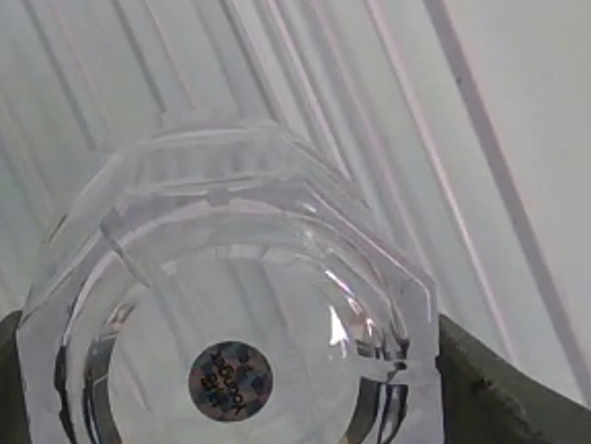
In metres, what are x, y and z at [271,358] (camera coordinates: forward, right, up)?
(0.125, -0.004, -0.021)

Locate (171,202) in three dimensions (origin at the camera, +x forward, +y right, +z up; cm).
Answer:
(12.1, -1.9, 0.3)

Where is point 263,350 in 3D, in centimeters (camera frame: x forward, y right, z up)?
(12.5, -0.5, -2.0)

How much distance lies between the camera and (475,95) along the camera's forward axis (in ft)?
1.100

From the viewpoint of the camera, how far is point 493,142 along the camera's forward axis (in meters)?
0.338

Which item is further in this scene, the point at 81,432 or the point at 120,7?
the point at 120,7

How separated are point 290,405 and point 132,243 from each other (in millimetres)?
36

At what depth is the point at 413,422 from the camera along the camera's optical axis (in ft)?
0.416

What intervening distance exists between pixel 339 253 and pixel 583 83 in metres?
0.263

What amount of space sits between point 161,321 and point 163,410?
0.014 m

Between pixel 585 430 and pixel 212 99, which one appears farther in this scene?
pixel 212 99

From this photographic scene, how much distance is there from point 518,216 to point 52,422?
0.844ft

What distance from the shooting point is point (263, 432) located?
0.127 metres

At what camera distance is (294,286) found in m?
0.122

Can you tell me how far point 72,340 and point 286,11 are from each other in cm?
22.0

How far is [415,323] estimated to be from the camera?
0.124 m

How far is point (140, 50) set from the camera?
0.986 ft

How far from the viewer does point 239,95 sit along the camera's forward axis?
0.311 m

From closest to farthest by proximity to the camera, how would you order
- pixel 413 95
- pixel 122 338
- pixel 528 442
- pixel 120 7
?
1. pixel 528 442
2. pixel 122 338
3. pixel 120 7
4. pixel 413 95

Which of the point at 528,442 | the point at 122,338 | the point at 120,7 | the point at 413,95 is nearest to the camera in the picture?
the point at 528,442

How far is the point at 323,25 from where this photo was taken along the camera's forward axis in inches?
12.49

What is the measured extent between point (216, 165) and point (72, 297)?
0.103ft

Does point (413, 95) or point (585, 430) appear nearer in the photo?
point (585, 430)
